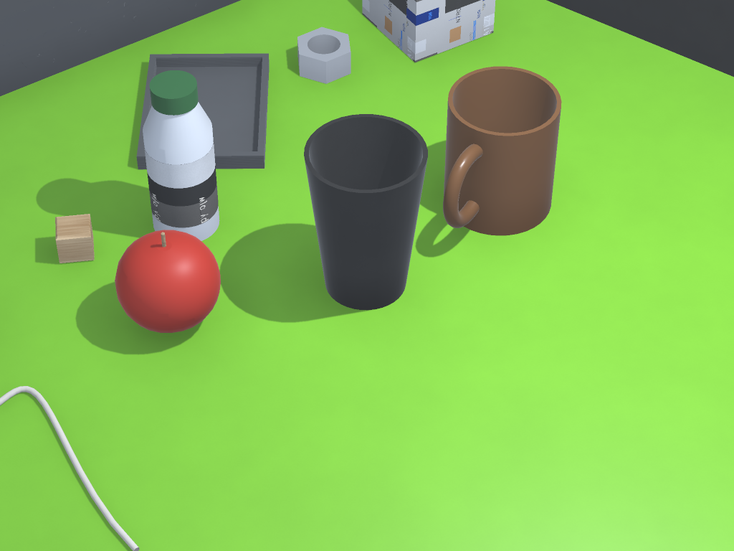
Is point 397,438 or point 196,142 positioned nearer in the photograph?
point 397,438

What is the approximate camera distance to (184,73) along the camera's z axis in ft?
3.534

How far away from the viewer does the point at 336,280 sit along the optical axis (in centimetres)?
107.6

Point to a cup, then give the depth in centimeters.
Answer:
[365,218], 102.2 centimeters

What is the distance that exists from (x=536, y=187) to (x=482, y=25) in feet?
0.728

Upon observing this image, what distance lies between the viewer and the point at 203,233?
1.132m

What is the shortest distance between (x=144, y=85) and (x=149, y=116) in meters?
0.184

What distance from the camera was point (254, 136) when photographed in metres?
1.211

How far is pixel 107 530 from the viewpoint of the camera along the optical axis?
0.959 m

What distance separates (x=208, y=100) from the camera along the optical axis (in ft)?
4.073

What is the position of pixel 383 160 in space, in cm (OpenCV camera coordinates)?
(1.1, -7.3, 107.4)

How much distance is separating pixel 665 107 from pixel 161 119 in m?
0.389

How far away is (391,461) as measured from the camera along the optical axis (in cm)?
99.6

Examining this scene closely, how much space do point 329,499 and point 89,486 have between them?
139 millimetres

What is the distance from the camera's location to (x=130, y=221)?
1150 mm

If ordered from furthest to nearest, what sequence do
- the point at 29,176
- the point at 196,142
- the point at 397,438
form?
1. the point at 29,176
2. the point at 196,142
3. the point at 397,438

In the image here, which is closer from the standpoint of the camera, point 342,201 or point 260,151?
point 342,201

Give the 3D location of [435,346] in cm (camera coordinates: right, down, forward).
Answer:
(4.3, 4.5, 106.5)

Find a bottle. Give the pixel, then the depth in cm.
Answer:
[180,157], 108.1 cm
